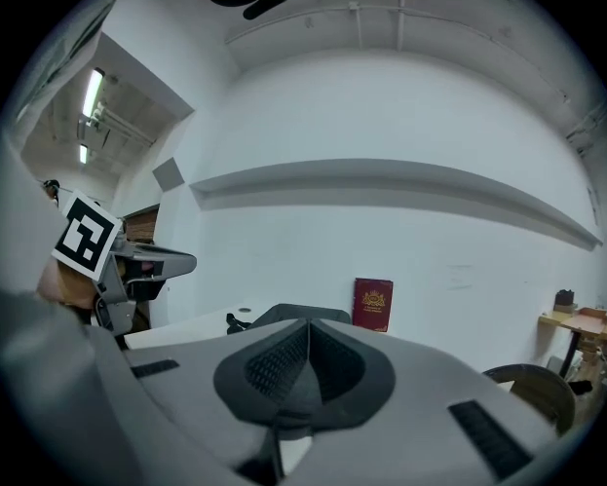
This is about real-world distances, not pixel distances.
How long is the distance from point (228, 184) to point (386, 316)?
1.17 m

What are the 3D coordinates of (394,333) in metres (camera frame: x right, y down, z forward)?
(0.427, 0.429, 0.560)

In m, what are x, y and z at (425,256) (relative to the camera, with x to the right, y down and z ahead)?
(0.574, 0.063, 0.571)

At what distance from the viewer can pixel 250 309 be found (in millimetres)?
713

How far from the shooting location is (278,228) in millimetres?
798

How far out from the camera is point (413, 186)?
623mm

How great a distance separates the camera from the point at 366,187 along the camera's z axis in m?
0.69

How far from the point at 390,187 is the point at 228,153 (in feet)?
3.19

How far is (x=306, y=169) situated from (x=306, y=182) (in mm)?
93

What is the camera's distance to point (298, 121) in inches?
26.70

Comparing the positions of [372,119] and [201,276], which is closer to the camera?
[372,119]

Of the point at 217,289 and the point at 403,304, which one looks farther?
the point at 217,289

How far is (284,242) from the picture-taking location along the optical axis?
77.6 centimetres

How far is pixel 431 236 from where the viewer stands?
573 mm

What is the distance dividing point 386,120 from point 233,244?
3.599ft

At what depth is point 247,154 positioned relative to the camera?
74.3 centimetres

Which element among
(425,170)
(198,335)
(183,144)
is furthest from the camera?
(183,144)

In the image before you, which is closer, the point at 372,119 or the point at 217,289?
the point at 372,119

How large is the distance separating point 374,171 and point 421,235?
38.2 cm

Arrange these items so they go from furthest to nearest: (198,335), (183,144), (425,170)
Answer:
(183,144)
(425,170)
(198,335)

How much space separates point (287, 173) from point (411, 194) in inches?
25.82

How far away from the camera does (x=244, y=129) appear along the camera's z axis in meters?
0.80

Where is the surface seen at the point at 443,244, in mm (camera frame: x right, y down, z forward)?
(681, 7, 548)
